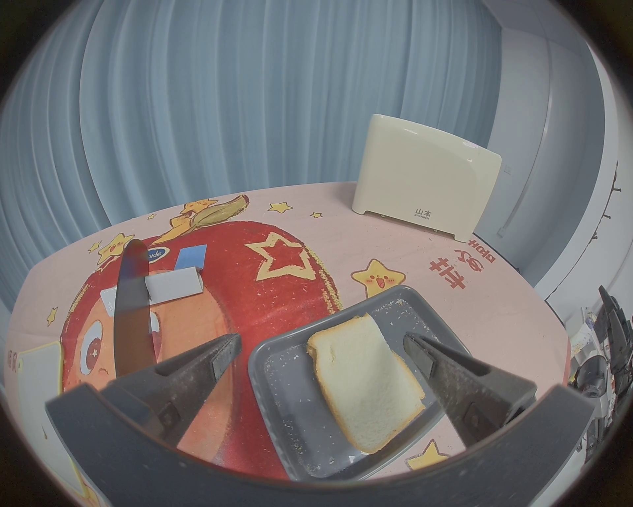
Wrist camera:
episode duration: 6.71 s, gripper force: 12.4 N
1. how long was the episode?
6.71 s
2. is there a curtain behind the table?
Yes, a curtain hangs behind the table.
3. If you measured straight from the spot @ (x=276, y=389) to the toaster @ (x=424, y=174) with a ruler, what would you get? (in meters) Digits only.
0.301
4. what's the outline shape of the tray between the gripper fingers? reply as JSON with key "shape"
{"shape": "rectangle with rounded corners"}
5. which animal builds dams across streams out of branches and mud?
the beaver
6. Find the depth of point (x=437, y=375). (in meters) Digits only.
0.057
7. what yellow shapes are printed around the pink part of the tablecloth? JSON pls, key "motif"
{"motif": "stars"}
